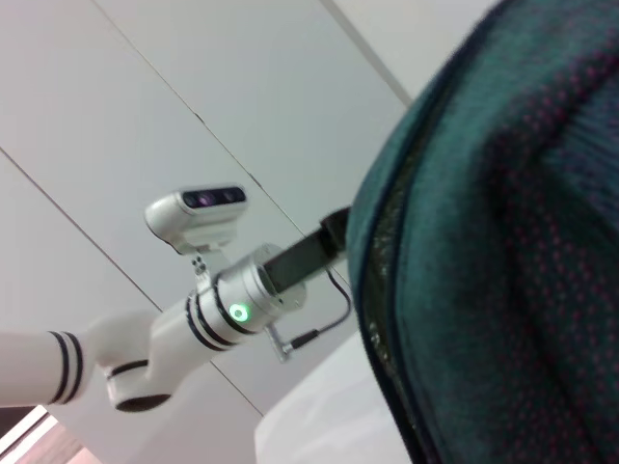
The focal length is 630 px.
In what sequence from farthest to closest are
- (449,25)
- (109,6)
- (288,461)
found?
1. (109,6)
2. (449,25)
3. (288,461)

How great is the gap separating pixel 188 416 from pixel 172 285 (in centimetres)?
31.0

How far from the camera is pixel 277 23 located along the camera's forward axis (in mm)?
1249

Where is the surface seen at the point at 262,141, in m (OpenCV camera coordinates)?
(-0.098, -0.188, 1.310)

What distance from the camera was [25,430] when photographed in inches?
182.77

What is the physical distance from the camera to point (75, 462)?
3.430 metres

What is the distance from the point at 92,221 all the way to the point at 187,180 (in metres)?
0.223

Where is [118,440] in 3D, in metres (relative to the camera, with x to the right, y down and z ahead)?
(-0.436, 0.479, 1.452)

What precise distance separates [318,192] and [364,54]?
0.966 ft

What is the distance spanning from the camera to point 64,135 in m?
1.311

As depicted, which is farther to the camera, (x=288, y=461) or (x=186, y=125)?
(x=186, y=125)

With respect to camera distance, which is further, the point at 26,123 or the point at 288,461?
the point at 26,123

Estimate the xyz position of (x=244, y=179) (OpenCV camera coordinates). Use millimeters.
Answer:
(-137, -112, 1330)

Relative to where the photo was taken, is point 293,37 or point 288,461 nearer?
point 288,461

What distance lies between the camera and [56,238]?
135.9 centimetres

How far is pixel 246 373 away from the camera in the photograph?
1.417 meters

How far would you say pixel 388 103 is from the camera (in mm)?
1285

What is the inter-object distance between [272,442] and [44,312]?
0.939 metres

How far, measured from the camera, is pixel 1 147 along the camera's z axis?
1.321 meters

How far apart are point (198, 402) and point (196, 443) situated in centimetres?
10.3

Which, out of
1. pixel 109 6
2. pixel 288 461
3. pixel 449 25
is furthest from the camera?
pixel 109 6

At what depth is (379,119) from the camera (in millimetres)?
1295

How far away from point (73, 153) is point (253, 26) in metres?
0.457
